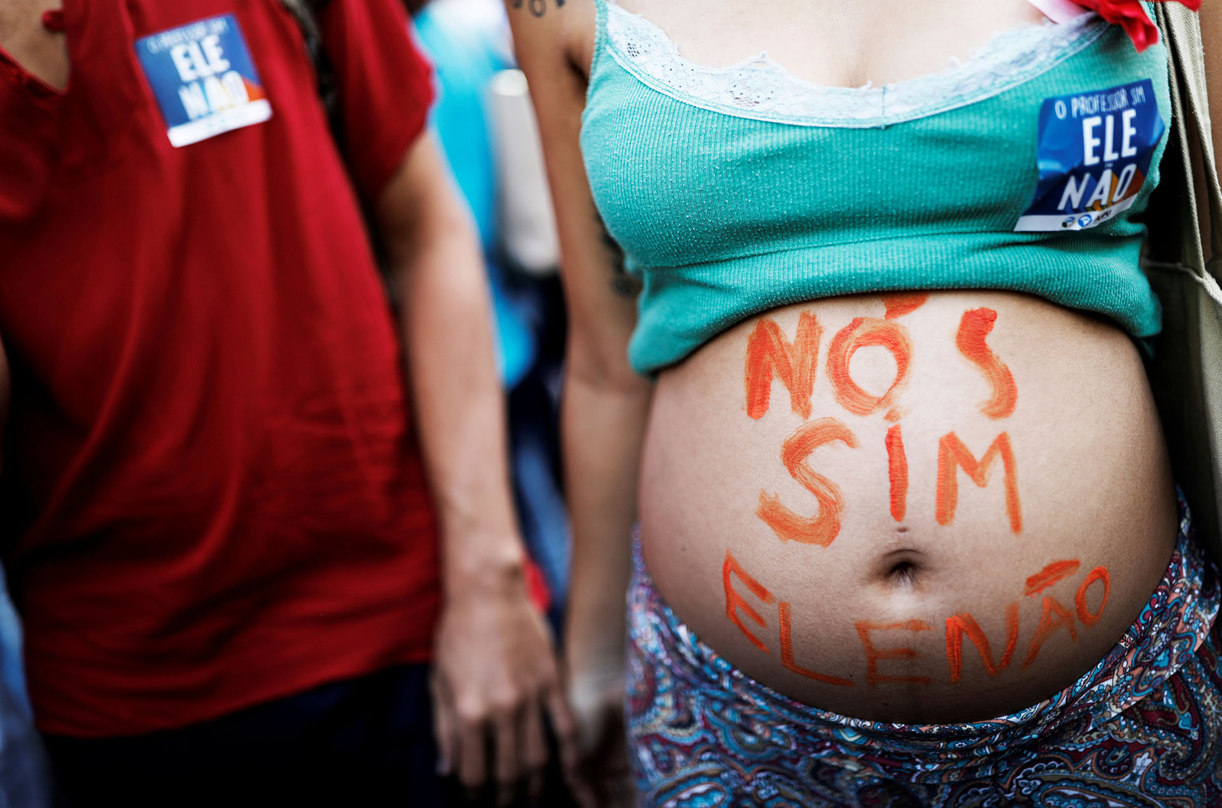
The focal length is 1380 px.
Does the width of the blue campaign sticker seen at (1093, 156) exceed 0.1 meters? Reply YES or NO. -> NO.
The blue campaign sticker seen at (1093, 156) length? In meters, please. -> 0.115 meters.
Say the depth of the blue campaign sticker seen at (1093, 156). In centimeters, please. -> 85.0 centimeters.
